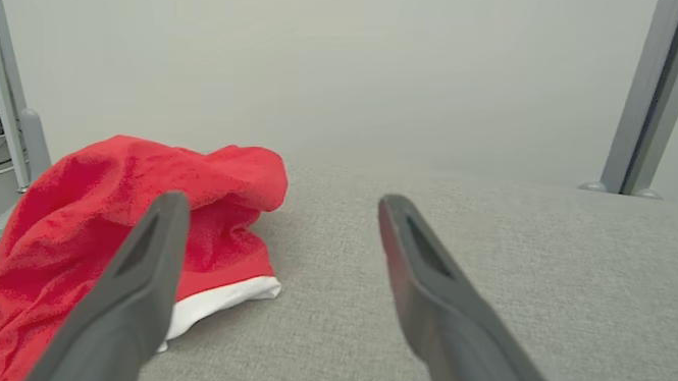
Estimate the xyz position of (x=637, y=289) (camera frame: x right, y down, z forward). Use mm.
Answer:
(181, 60, 317)

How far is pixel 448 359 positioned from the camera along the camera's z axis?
0.241 feet

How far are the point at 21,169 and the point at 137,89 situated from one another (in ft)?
1.189

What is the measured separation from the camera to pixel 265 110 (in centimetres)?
77.8

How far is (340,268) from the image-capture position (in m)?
0.326

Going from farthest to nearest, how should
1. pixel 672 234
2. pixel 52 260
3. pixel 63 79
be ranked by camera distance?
pixel 63 79
pixel 672 234
pixel 52 260

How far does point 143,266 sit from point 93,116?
88.9 cm

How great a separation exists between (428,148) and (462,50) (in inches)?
5.89

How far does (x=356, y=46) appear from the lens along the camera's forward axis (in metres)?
0.697

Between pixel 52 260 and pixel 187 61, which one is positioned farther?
pixel 187 61

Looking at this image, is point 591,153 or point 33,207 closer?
point 33,207

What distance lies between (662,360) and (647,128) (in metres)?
0.513

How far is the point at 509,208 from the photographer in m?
0.406

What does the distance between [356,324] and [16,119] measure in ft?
2.977

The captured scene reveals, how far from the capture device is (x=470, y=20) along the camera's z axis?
650 mm

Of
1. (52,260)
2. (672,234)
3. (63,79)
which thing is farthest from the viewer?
(63,79)

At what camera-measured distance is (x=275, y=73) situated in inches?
29.24

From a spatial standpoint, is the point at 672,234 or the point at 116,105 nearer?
the point at 672,234

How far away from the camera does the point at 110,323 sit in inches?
2.74

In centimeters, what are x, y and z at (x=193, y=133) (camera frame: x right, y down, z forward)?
(-24.6, -9.6, 82.9)

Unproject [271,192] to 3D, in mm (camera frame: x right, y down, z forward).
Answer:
(-39, 1, 291)

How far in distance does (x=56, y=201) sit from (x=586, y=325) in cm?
30.1

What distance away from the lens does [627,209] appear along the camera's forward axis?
0.419 meters
